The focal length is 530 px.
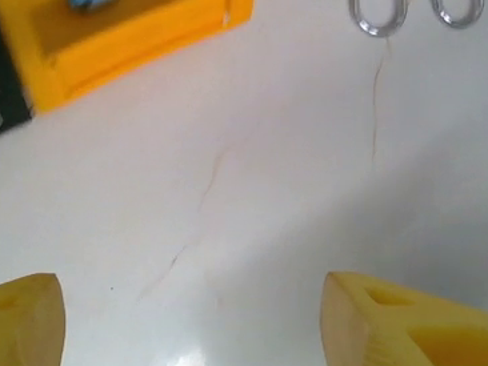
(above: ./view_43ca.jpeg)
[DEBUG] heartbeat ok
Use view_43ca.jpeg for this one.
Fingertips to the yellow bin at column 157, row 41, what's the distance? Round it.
17 cm.
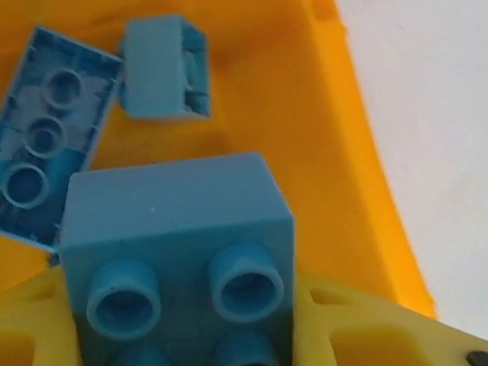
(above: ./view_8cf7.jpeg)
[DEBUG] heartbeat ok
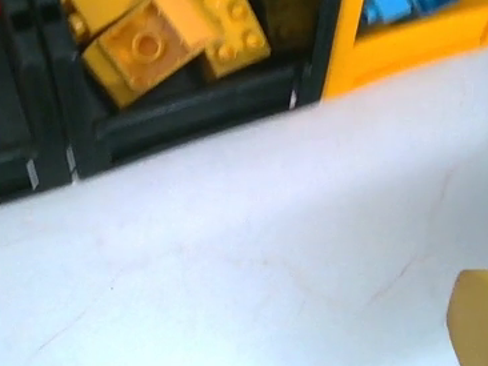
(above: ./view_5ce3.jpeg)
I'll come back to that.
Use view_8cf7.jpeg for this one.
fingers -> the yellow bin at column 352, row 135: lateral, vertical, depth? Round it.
Right: 4 cm / up: 1 cm / forward: 5 cm.
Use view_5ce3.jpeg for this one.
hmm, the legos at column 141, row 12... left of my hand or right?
Left.
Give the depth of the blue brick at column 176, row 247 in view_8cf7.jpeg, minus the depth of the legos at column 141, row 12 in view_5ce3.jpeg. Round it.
-16 cm.
